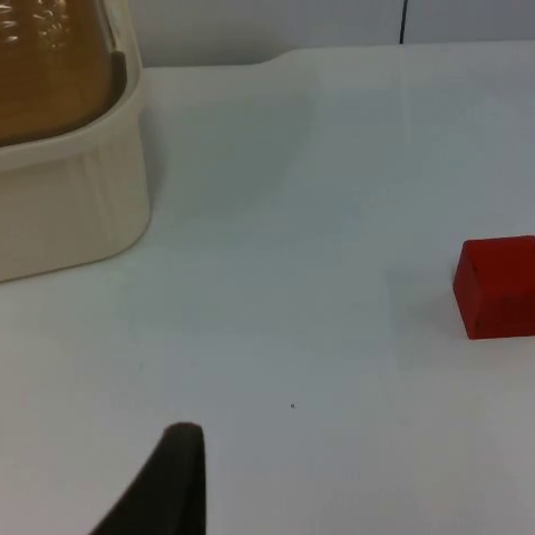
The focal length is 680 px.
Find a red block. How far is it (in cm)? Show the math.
Position in the image: (505, 287)
Edges: (501, 237), (509, 337)
Size in the image = √((509 − 501)² + (337 − 237)²) = 100 px
Actual size ≈ 7.0 cm
Depth = focal length × actual size ÷ size in the image = 680 × 7.0 ÷ 100 = 47.6 cm
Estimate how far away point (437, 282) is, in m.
0.522
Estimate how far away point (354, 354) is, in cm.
48.2
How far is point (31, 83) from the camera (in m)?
0.449
